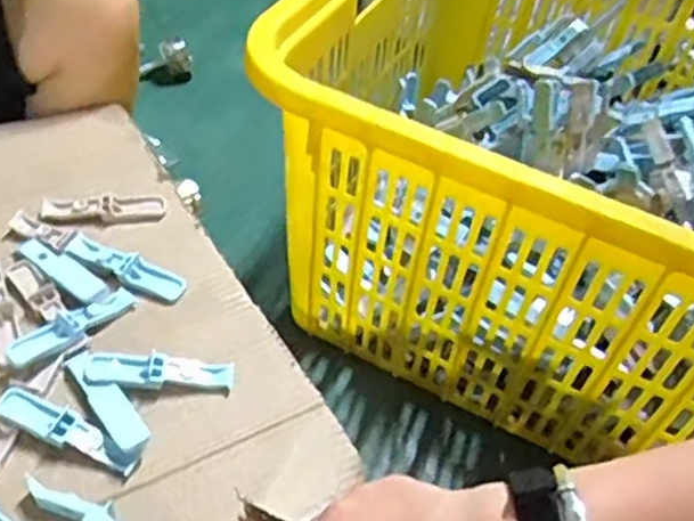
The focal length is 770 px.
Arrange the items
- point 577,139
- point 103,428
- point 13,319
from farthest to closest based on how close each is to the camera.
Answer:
point 577,139, point 13,319, point 103,428

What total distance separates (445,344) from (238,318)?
13.13 inches

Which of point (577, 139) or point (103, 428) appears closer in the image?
point (103, 428)

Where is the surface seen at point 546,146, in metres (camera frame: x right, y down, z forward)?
(0.222, -0.128, 0.871)

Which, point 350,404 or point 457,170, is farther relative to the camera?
point 350,404

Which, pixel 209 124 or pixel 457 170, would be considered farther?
pixel 209 124

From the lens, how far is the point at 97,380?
20.25 inches

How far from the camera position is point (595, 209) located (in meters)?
0.575

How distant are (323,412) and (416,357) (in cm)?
38.1

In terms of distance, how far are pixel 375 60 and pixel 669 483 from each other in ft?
2.573

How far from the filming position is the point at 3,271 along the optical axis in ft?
1.915

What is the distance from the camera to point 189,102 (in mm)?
1367

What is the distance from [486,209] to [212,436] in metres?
0.286

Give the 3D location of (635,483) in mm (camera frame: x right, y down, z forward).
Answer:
(134, 104, 364)

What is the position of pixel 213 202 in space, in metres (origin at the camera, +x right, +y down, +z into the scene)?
(-0.244, -0.106, 1.391)

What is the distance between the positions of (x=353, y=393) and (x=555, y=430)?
0.763 feet

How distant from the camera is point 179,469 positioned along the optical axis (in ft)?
1.624

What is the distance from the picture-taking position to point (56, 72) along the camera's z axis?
2.359ft

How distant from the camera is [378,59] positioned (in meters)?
1.036

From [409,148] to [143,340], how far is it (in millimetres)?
256

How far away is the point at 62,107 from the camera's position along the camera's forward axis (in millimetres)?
736

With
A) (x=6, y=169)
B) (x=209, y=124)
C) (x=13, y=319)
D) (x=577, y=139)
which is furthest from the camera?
(x=209, y=124)

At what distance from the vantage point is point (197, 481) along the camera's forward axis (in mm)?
491
